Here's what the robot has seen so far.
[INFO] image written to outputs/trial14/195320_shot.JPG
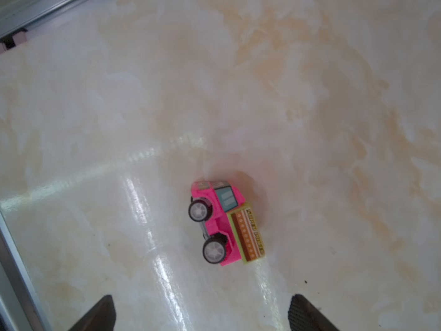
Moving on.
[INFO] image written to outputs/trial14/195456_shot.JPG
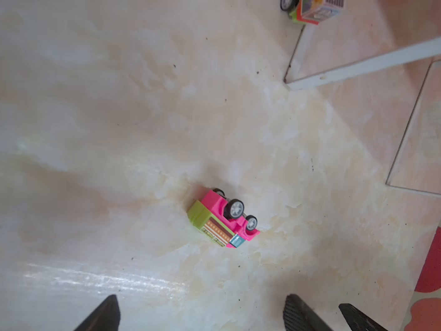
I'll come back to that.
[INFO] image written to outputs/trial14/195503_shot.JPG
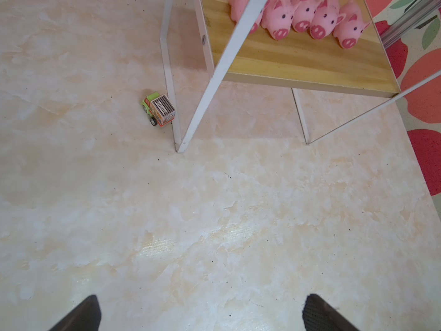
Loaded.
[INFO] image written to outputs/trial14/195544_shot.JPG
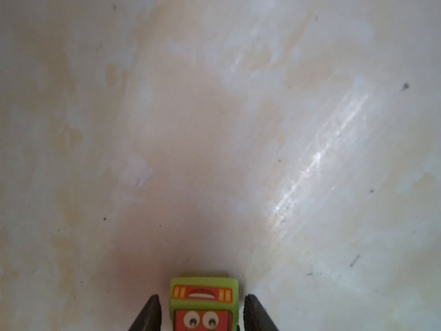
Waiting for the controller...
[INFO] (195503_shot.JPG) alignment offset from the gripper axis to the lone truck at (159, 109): 6 centimetres to the left and 4 centimetres up
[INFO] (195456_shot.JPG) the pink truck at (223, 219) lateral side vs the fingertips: Right
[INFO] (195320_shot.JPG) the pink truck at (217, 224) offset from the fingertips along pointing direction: 3 centimetres
